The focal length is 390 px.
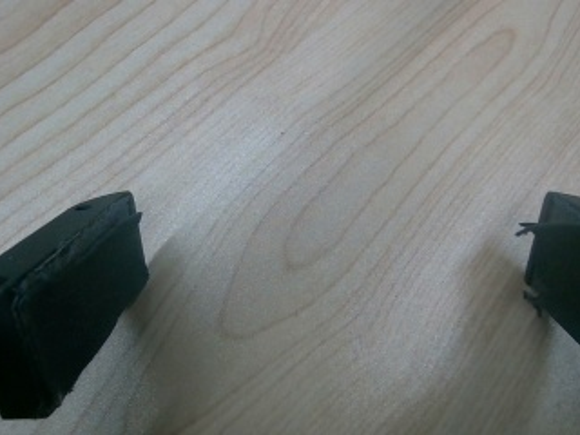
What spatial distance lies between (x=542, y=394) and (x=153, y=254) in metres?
0.095

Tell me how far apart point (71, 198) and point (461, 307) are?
10.2cm

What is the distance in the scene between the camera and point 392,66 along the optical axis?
0.386 feet

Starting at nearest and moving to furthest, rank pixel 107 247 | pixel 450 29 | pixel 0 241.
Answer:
pixel 107 247, pixel 0 241, pixel 450 29

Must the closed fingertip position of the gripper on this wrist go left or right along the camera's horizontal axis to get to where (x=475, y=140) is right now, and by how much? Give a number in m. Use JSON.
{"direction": "right", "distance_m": 0.037}

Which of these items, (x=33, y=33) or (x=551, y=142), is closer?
(x=551, y=142)

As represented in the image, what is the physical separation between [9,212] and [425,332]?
108 mm

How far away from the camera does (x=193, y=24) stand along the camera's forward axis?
127 mm

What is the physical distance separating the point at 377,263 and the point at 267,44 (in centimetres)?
7.6

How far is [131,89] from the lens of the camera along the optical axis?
0.387 ft

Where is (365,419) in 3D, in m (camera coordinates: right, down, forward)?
(0.016, 0.043, 0.083)

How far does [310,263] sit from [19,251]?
0.190 ft

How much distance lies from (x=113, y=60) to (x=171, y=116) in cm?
2.9

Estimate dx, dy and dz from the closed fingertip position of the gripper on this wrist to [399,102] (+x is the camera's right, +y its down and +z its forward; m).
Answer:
(0.017, -0.035, 0.002)

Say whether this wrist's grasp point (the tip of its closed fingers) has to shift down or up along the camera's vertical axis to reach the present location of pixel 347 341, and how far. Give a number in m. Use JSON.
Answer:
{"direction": "down", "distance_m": 0.026}

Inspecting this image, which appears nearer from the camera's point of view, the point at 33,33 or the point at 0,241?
the point at 0,241

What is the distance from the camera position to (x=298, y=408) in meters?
0.084

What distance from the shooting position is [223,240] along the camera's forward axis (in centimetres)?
9.9

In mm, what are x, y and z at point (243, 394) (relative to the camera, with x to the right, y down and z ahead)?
(-10, 38, 86)

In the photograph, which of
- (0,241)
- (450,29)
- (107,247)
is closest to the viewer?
(107,247)

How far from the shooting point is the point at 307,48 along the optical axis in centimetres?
12.2

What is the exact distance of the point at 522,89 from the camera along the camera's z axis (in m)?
0.113

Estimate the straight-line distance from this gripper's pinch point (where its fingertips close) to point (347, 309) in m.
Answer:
0.028

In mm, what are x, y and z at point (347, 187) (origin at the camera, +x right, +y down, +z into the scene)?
(15, -8, 103)

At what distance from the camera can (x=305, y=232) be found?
9.9 centimetres

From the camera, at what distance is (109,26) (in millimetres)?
128

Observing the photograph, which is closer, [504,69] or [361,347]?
[361,347]
